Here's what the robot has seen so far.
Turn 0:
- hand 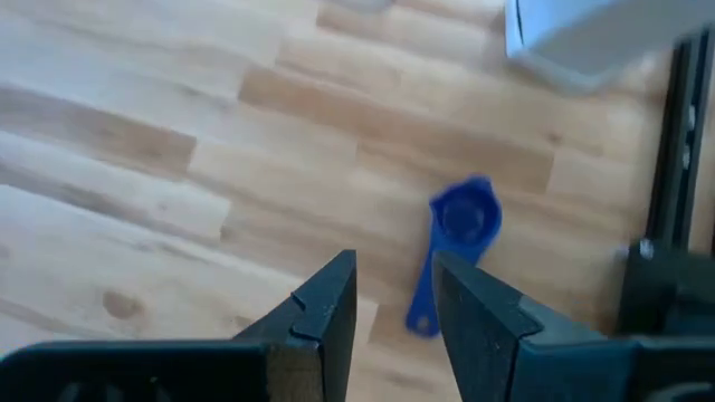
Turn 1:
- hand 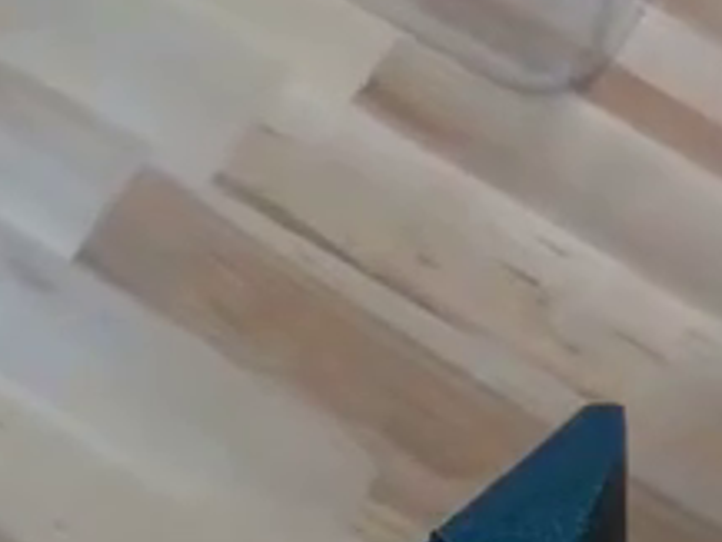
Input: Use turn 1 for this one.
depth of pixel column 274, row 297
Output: 36.5 cm.
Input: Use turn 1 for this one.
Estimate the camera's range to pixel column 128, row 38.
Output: 39.0 cm.
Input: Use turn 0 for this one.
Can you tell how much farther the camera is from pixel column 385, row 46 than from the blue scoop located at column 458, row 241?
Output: 5.3 cm.
